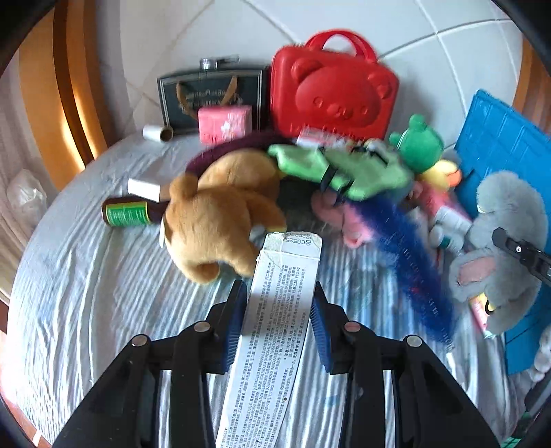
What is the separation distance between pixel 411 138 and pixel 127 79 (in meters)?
0.844

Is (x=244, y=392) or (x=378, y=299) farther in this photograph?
(x=378, y=299)

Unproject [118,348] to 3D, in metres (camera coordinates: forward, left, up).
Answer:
(0.186, 0.204, -0.154)

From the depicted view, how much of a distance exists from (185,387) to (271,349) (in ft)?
0.165

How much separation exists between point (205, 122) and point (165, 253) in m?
0.301

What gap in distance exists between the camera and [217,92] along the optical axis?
420 millimetres

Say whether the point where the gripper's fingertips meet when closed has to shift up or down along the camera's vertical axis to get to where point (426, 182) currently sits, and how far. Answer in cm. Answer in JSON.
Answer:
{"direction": "up", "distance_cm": 13.0}

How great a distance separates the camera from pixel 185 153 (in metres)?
0.458

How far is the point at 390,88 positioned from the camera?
0.344m

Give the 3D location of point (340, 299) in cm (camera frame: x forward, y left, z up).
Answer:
(22.8, -7.4, -7.9)

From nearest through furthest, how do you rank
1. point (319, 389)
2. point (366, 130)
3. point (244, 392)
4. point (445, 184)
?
point (244, 392) → point (319, 389) → point (445, 184) → point (366, 130)

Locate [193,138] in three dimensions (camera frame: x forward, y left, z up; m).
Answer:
(0.500, 0.218, 0.245)

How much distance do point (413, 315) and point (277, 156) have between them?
0.849 ft

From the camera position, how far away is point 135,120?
1.825ft

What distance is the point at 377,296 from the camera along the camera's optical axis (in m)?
0.229

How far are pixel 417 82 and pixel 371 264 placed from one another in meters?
0.612

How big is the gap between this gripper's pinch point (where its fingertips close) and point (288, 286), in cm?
2.8

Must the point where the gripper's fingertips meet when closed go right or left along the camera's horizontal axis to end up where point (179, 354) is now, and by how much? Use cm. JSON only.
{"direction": "left", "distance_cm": 3.3}

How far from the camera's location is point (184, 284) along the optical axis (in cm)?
25.6

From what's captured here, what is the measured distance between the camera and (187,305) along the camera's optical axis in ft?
0.772

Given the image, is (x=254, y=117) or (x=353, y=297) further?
(x=254, y=117)

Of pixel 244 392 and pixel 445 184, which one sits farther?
pixel 445 184

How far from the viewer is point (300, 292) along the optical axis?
10.3 cm

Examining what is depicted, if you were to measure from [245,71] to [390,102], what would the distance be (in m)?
0.341

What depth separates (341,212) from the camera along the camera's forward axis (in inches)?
11.42

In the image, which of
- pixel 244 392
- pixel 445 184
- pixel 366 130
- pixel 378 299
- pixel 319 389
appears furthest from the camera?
pixel 366 130

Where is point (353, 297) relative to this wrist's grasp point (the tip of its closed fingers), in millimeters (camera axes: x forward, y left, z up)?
(98, -92, -44)
